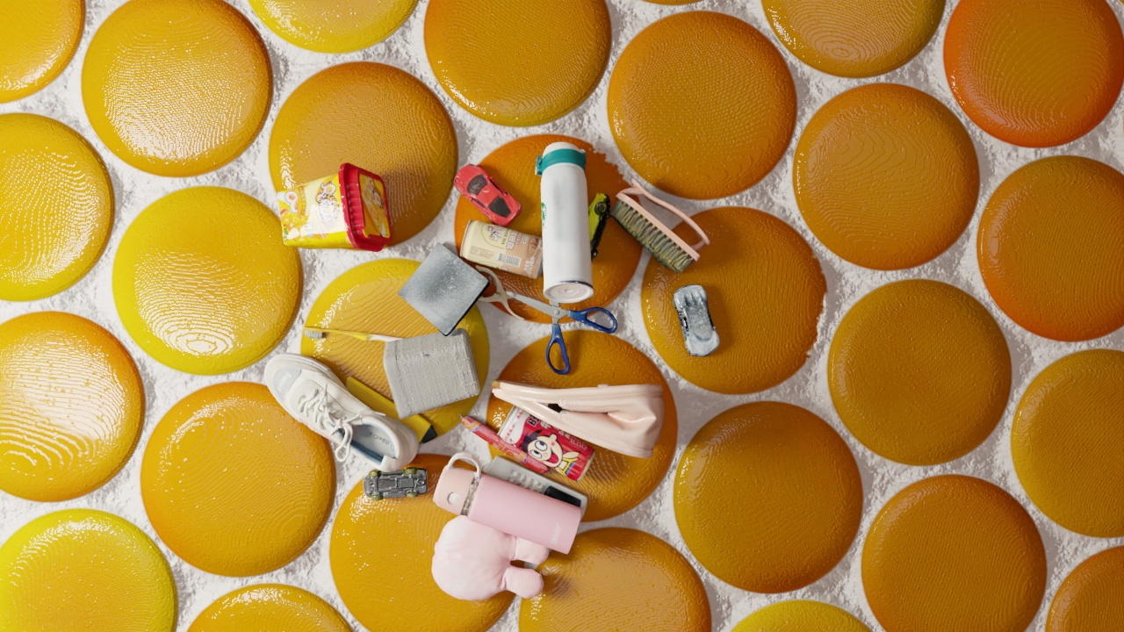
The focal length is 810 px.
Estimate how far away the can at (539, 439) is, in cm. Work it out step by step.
Opposite edges: (503, 422), (588, 466)
Physical size across the view ≈ 13.5 cm
Size in the image = √((588 − 503)² + (466 − 422)²) = 96 px
Distance = focal length × physical size / size in the image = 810 × 13.5 / 96 = 113.9 cm
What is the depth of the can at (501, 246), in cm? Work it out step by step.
Opposite edges: (462, 238), (541, 259)
Physical size across the view ≈ 11.5 cm
Size in the image = √((541 − 462)² + (259 − 238)²) = 82 px
Distance = focal length × physical size / size in the image = 810 × 11.5 / 82 = 113.6 cm
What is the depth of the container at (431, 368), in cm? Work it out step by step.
Opposite edges: (388, 382), (474, 361)
Physical size across the view ≈ 12.2 cm
Size in the image = √((474 − 388)² + (382 − 361)²) = 89 px
Distance = focal length × physical size / size in the image = 810 × 12.2 / 89 = 111.0 cm
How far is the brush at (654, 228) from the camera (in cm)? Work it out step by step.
Opposite edges: (622, 190), (696, 260)
Physical size across the view ≈ 14.5 cm
Size in the image = √((696 − 622)² + (260 − 190)²) = 102 px
Distance = focal length × physical size / size in the image = 810 × 14.5 / 102 = 115.1 cm
